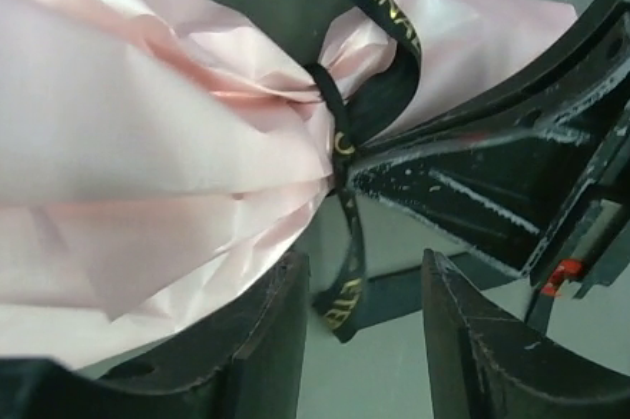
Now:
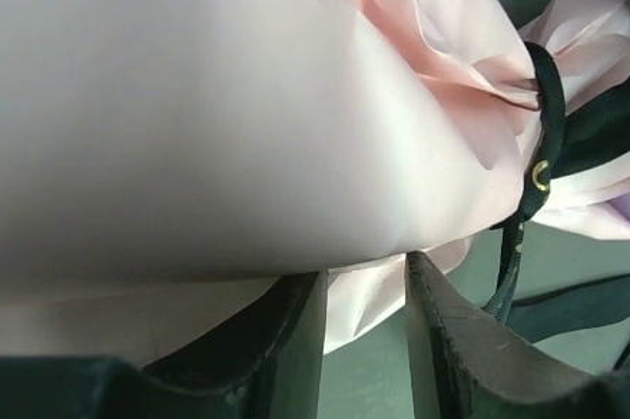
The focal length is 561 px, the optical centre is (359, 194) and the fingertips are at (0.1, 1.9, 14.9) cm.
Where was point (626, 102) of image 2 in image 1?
[387, 81]
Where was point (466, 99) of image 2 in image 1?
[258, 103]
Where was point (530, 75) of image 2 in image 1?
[310, 82]
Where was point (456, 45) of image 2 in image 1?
[236, 68]
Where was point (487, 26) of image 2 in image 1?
[259, 54]
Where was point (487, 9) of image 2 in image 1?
[255, 43]
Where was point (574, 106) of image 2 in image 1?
[350, 95]
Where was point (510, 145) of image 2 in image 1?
[301, 127]
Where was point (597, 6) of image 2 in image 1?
[352, 28]
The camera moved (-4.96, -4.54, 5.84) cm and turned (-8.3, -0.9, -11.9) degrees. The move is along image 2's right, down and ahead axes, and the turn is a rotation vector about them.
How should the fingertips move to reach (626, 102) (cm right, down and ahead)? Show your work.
Same point in image 1: (387, 81)
Lens distortion: small
Corrected for the turn = (387, 81) rotated by (8.3, 0.9, 11.9) degrees = (429, 3)
Parallax in x = 429 − 626 = -197 px
Pixels from centre = 429 − 359 = 70 px
Depth = (focal length × move right − pixels from centre × move ahead) / parallax = (561 × (-4.96) − 70 × 5.84) / (-197) = (-2782.56 − 408.8) / (-197) = -3191.36 / (-197) = 16.2 cm
Right of the camera = (x − centre x) × depth / focal length = (626 − 359) × 16.2 / 561 = 7.7 cm
Down from the camera = (y − centre y) × depth / focal length = (102 − 194) × 16.2 / 561 = -2.7 cm
From the fingertips = (right, down, depth) − fingertips = (7.7, -2.7, 16.2) − (0.1, 1.9, 14.9) = (7.6, -4.6, 1.3) cm
Is that point where the fingertips would close? no
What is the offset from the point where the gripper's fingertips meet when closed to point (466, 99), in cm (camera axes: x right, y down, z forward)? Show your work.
Same point in image 1: (258, 103)
Lens distortion: small
Corrected for the turn = (258, 103) rotated by (8.3, 0.9, 11.9) degrees = (294, -1)
Parallax in x = 294 − 466 = -172 px
Pixels from centre = 294 − 359 = -65 px
Depth = (focal length × move right − pixels from centre × move ahead) / parallax = (561 × (-4.96) − (-65) × 5.84) / (-172) = (-2782.56 − (-379.6)) / (-172) = -2402.96 / (-172) = 14.0 cm
Right of the camera = (x − centre x) × depth / focal length = (466 − 359) × 14.0 / 561 = 2.7 cm
Down from the camera = (y − centre y) × depth / focal length = (99 − 194) × 14.0 / 561 = -2.4 cm
From the fingertips = (right, down, depth) − fingertips = (2.7, -2.4, 14.0) − (0.1, 1.9, 14.9) = (2.6, -4.3, -0.9) cm
Is that point where the fingertips would close? no
